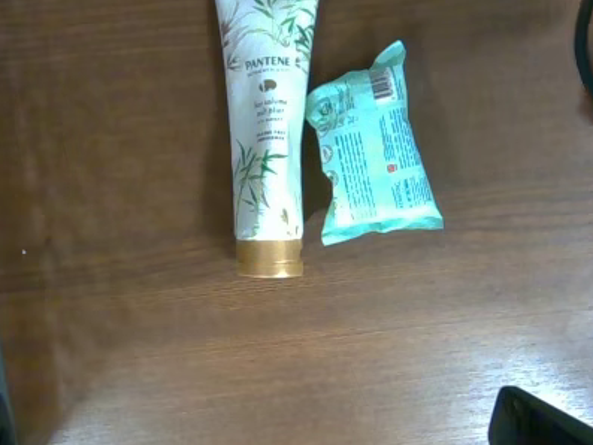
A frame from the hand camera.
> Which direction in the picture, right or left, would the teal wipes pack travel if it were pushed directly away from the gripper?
right
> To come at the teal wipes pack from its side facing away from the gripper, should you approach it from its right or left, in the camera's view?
right
